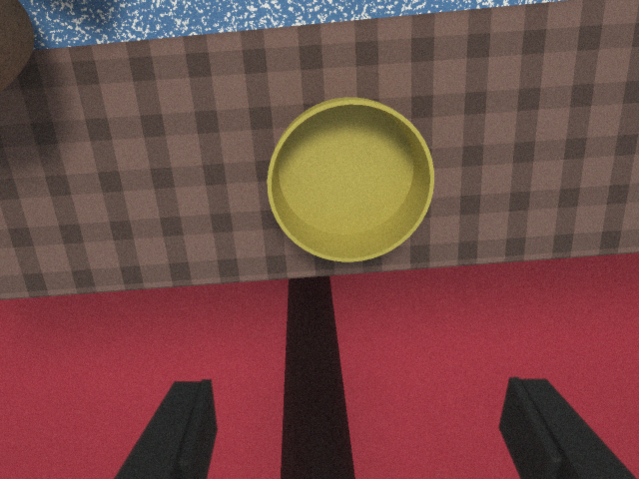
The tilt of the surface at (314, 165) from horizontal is 0°.
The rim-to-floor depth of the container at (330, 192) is 3 centimetres.
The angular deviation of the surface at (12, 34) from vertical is 10°.
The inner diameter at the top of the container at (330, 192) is 9 centimetres.
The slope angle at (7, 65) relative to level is 82°.
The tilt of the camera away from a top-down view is 22°.
